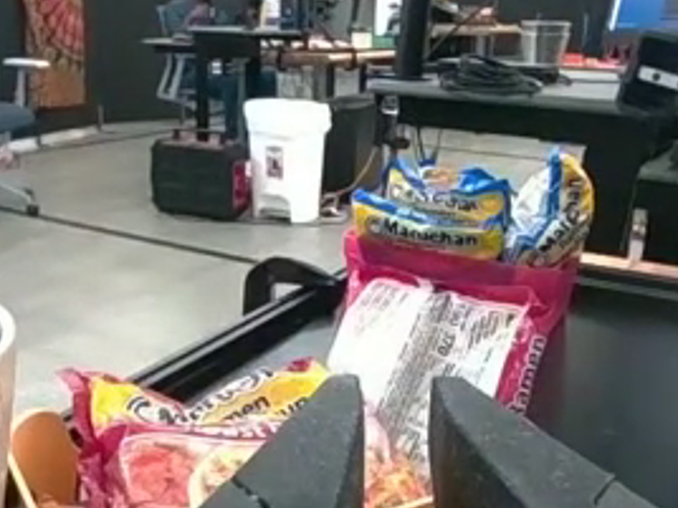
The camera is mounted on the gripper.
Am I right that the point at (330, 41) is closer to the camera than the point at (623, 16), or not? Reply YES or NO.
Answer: NO
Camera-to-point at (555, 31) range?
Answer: 1.49 m
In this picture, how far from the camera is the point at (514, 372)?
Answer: 0.35 m
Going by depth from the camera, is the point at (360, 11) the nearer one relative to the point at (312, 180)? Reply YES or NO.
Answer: NO
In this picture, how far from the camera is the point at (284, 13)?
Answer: 4.81 m
